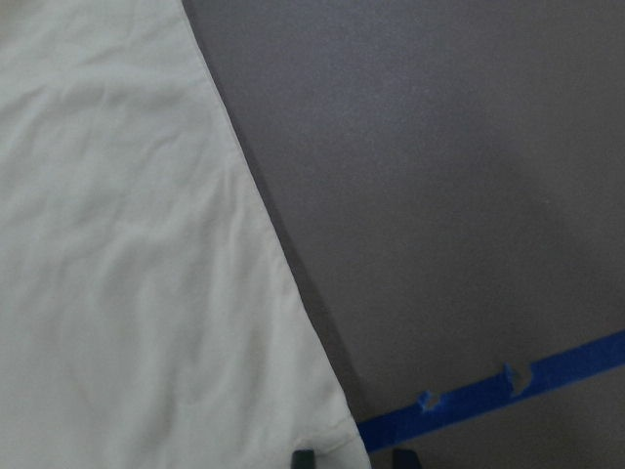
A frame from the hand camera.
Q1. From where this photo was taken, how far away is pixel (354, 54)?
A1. 20.3 cm

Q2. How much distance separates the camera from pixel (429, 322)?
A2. 16.6 cm

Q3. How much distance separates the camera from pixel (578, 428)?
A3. 14.9 cm

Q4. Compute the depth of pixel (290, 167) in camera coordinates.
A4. 19.2 cm

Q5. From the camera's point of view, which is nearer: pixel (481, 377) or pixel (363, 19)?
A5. pixel (481, 377)

